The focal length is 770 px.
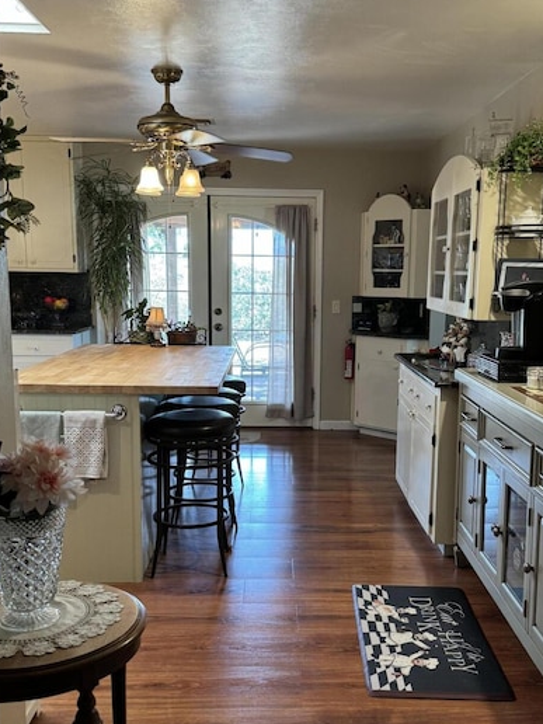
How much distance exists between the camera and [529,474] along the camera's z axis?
2676 millimetres

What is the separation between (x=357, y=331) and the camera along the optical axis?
6872 millimetres

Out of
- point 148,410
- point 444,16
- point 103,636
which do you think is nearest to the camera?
point 103,636

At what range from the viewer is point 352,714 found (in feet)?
8.28

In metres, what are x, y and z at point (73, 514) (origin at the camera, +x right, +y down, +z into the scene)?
(-0.92, 0.71, 3.60)

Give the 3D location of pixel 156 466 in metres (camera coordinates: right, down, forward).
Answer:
(-0.57, 0.53, 3.85)

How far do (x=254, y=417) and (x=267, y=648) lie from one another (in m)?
4.29

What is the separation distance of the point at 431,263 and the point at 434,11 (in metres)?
2.32

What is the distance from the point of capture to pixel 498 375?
336cm

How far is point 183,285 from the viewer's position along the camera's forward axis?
7.04 meters

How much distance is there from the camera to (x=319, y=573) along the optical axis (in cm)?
376

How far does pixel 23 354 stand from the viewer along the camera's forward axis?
6.38m

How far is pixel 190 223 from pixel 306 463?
2.49 meters

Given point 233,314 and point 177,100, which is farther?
point 233,314

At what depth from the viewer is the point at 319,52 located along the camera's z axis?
3.81 meters

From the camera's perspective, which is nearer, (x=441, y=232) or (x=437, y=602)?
(x=437, y=602)

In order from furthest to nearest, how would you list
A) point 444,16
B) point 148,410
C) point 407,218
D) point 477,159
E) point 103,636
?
point 407,218, point 477,159, point 148,410, point 444,16, point 103,636

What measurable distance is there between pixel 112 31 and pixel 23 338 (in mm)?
3336

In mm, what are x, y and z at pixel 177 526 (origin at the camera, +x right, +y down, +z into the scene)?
(-463, 817, 3777)

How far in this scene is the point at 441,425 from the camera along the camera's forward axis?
154 inches

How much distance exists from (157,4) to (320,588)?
2605mm

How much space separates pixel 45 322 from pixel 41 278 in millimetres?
377
